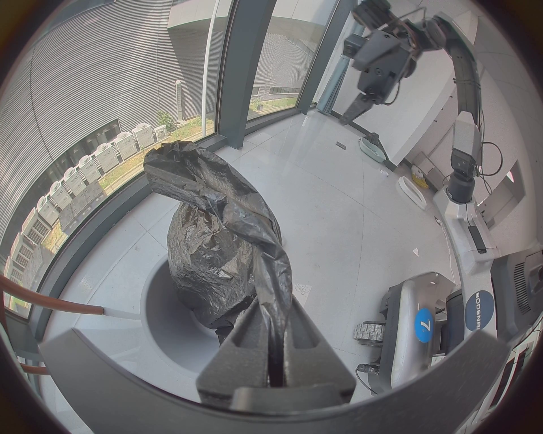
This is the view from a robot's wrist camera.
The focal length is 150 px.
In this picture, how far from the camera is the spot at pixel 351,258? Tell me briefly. Roughly 59.0 cm from the viewpoint.
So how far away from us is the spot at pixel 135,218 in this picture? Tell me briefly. Maybe 43.4 cm.
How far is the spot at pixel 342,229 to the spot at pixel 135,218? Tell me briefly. Around 89.5 cm.
